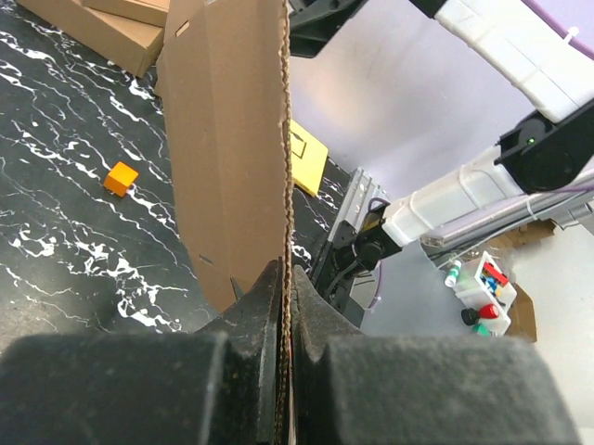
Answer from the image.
Q1. In terms of the image's left and right, which way does the cardboard near (522, 328) go to reach the box near (131, 44)?
A1. Left

Q2. Is the small orange block near (121, 178) too wide for the jaws at an opening of 5 centimetres? Yes or no?
A2. No

Q3. If the robot picked up the small orange block near (121, 178), would it need to carry it left or right to reach the cardboard near (522, 328)?
A3. Right

Q4. For the small orange block near (121, 178) to reach the cardboard near (522, 328), which vertical direction in the image does it need to move?
A4. Down

Q5. Measured from the camera, is the box near (131, 44) farther or closer than the cardboard near (522, 328)?
A5. Closer

Q6. With respect to the camera, is the small orange block near (121, 178) moved farther or closer when it's brought to the cardboard near (522, 328)?
A6. Farther

Q7. Take the box near (131, 44) as the reference point: in the frame, is the cardboard near (522, 328) up or down from it?
A7. Down

